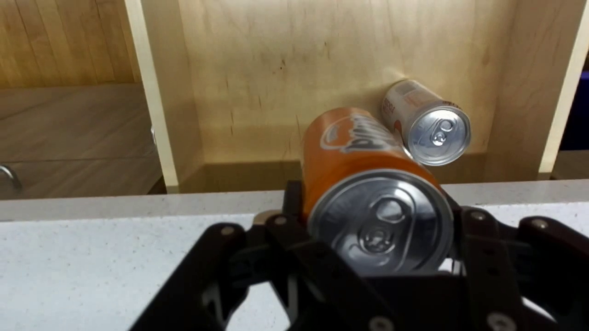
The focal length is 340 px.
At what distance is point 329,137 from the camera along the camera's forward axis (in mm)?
167

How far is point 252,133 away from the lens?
39.9cm

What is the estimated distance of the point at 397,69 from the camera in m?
0.368

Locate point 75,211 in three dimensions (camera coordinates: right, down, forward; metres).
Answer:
(-0.182, 0.041, 0.276)

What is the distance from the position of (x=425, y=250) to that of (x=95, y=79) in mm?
1198

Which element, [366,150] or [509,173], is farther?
[509,173]

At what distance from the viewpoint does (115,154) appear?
472 millimetres

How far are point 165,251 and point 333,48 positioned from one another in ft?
0.847

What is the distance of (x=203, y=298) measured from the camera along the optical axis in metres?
0.087

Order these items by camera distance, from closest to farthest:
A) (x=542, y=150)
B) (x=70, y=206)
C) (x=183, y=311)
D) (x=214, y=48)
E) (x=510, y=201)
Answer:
(x=183, y=311), (x=510, y=201), (x=70, y=206), (x=542, y=150), (x=214, y=48)

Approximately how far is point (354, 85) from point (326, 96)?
0.111 ft

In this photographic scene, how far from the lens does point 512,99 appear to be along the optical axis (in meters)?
0.352

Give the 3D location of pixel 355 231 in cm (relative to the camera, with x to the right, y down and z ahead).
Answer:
(2.3, 2.8, 13.2)

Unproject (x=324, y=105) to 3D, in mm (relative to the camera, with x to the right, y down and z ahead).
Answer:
(30, -64, 384)

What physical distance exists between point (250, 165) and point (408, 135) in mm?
202

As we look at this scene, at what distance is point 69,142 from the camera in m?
0.529

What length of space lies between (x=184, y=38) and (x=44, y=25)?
3.120 feet

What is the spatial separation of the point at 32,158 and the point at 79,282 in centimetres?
27.7

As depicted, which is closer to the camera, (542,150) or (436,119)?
(436,119)

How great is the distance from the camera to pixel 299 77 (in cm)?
37.2

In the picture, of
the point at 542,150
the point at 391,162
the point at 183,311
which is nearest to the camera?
the point at 183,311

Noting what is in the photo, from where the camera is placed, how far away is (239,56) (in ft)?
1.193

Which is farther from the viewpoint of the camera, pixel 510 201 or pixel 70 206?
pixel 70 206
